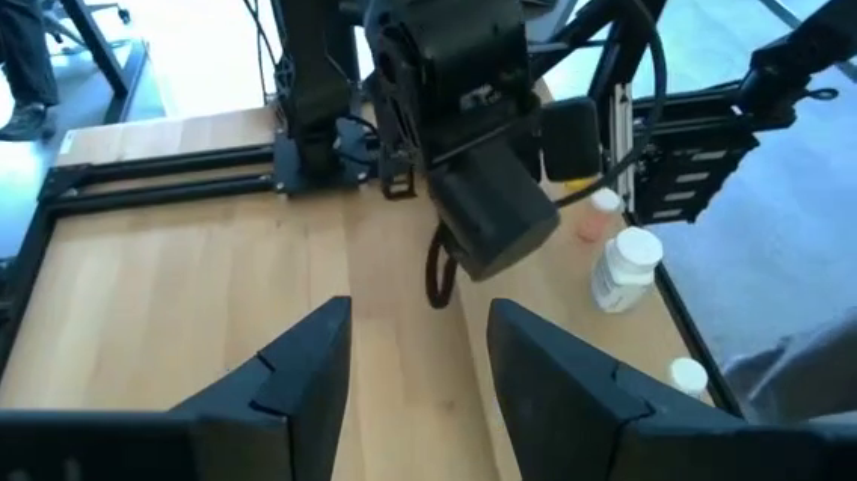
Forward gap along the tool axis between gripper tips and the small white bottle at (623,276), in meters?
about 0.294 meters
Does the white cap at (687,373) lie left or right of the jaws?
right
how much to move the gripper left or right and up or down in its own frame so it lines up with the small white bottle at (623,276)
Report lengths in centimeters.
20.4 centimeters to the right / 12.5 centimeters down
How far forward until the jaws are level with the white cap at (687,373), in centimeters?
about 22.5 centimeters
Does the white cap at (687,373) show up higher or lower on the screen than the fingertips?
lower
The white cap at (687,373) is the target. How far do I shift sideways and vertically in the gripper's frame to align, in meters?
0.232 meters to the right / 0.176 meters down
